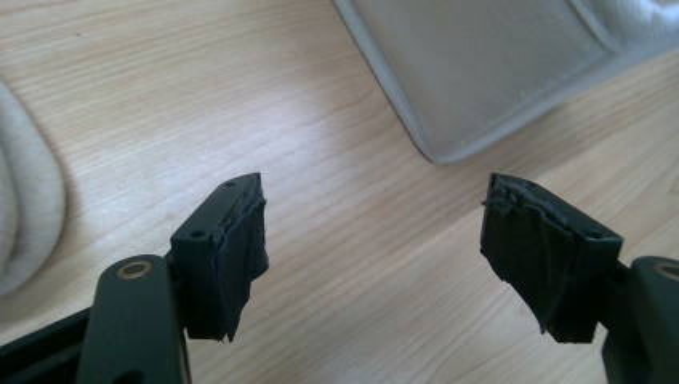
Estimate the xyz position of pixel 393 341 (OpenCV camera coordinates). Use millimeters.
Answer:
(23, 64, 148)

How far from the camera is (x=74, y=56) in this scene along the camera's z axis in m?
0.141

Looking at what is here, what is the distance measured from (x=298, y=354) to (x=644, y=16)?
0.478ft

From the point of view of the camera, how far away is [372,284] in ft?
0.495

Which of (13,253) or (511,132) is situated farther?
(511,132)

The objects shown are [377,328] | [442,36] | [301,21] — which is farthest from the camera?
[301,21]

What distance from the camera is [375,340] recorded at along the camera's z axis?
5.77 inches

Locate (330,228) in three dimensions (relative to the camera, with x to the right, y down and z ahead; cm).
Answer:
(-0.4, 1.6, 15.2)

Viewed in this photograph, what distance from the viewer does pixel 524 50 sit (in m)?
0.097

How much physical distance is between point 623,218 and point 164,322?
229mm

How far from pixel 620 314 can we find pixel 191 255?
83 mm

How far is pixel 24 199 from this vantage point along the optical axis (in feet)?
0.416

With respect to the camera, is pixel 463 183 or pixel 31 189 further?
pixel 463 183

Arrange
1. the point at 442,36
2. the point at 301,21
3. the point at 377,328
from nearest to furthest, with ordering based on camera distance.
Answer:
the point at 442,36 < the point at 377,328 < the point at 301,21

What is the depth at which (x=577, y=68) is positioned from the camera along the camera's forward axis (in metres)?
0.087

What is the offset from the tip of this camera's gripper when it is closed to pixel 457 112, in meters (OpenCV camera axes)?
(0.035, -0.033, 0.022)

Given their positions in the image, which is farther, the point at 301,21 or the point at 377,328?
the point at 301,21

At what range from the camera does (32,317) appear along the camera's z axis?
0.121m

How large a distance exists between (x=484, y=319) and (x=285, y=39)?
0.161 meters

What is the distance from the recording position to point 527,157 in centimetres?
18.3

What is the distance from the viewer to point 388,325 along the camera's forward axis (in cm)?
14.9

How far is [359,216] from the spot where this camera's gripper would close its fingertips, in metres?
0.045

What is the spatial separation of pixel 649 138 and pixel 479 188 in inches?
4.91

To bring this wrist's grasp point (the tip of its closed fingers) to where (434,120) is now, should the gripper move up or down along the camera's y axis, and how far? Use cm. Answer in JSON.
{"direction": "up", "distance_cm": 3.3}

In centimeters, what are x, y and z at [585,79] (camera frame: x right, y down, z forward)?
(6.4, -3.0, 9.0)

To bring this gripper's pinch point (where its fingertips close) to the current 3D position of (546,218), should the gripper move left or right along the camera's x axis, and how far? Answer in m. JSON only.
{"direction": "right", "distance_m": 0.037}

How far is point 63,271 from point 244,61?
11.0 cm
